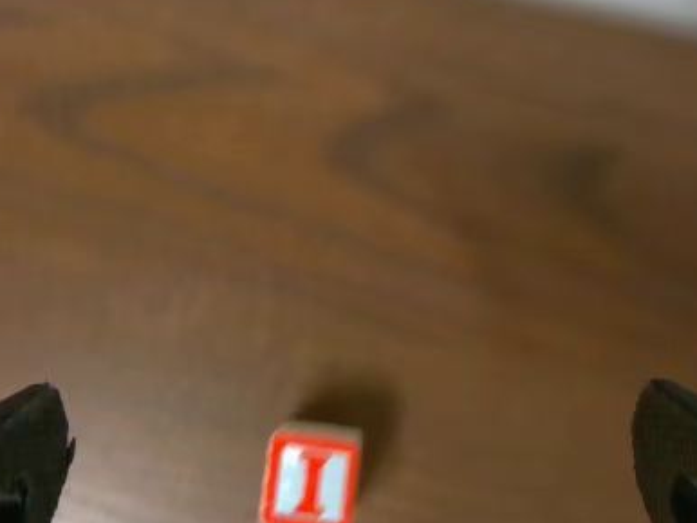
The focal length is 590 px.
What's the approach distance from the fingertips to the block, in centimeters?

~7 cm

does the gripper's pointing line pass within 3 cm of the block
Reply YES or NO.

NO

